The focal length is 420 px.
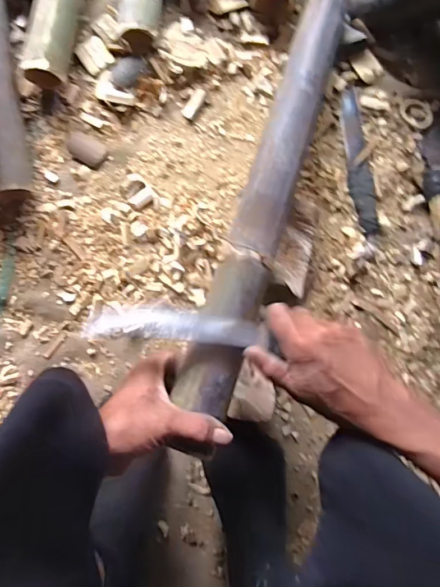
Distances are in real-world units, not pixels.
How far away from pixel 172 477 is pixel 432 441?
1.125 ft

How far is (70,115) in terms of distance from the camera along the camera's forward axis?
565 mm

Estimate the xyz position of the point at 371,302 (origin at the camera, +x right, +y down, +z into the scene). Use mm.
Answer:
(219, 3, 638)

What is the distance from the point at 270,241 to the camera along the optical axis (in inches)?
19.20

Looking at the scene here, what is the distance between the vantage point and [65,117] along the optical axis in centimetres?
56.5

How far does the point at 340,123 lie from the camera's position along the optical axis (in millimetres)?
624

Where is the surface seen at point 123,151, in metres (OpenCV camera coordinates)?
(-0.145, -0.216, 0.584)

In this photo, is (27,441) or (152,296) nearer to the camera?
(27,441)

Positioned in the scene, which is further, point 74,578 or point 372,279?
point 372,279

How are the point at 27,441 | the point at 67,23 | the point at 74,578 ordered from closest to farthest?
the point at 27,441, the point at 74,578, the point at 67,23

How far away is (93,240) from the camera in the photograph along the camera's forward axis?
1.910 feet

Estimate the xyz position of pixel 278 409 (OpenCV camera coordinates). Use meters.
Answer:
(0.078, 0.150, 0.630)

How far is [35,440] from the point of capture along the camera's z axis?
1.001 feet

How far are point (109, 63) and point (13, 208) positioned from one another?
0.834ft

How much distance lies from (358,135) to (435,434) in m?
0.44

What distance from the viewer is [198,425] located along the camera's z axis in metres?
0.43

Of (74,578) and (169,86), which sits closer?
(74,578)

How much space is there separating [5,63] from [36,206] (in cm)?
19.8

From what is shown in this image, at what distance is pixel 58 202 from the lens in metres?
0.57

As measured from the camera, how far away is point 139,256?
592mm

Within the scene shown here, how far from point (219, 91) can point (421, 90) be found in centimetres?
32.2

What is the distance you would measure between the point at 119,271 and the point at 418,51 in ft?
1.95

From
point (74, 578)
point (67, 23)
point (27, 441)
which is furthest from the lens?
point (67, 23)
